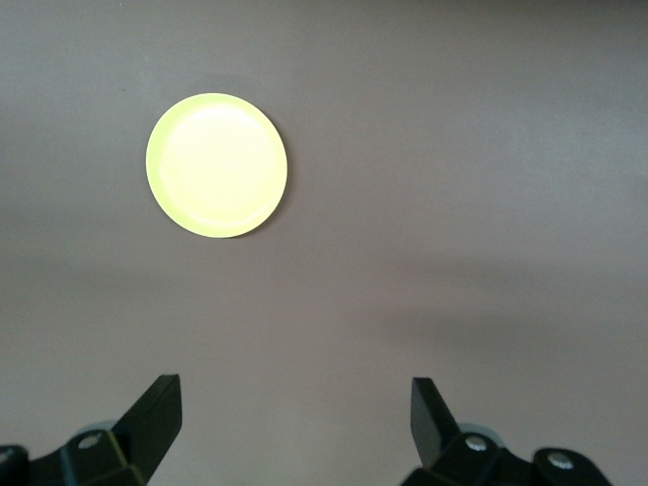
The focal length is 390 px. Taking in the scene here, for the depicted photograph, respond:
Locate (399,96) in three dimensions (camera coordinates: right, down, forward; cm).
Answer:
(9.4, -19.1, 50.3)

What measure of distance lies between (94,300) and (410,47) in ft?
1.832

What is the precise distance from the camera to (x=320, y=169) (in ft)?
1.718

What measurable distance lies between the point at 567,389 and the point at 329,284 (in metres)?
0.391

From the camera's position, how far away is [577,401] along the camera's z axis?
0.583 meters

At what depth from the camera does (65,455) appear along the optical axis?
10.1cm

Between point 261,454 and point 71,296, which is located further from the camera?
point 261,454

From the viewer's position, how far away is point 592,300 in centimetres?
55.2

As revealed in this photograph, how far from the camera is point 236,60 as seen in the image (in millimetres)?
498

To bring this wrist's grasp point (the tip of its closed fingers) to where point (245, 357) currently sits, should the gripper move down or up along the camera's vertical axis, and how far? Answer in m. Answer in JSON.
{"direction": "down", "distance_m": 0.108}

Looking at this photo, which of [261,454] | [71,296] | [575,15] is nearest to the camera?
[575,15]

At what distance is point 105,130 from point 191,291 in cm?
24.6

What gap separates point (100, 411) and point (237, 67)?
21.69 inches

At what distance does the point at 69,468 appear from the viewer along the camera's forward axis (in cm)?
9.6

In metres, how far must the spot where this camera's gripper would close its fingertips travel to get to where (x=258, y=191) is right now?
0.393

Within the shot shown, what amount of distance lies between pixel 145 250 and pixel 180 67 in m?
0.251

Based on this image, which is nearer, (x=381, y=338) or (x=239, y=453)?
(x=381, y=338)

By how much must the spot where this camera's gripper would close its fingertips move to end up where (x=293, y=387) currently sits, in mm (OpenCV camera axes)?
(-39, 155, 423)

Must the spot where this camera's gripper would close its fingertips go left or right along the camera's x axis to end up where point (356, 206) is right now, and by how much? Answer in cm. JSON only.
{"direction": "right", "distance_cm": 5.2}

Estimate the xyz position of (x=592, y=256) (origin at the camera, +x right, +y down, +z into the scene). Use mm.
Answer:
(370, 17, 540)

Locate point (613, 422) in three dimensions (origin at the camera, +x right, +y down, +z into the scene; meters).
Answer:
(0.434, 0.270, 0.588)

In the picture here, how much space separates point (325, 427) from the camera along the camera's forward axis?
1.967 ft

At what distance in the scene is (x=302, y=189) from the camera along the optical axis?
0.529 metres

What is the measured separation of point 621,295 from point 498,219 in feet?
0.697

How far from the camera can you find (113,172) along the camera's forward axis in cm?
53.0

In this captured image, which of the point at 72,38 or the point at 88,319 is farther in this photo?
the point at 88,319

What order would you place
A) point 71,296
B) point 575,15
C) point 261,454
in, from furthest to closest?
point 261,454
point 71,296
point 575,15
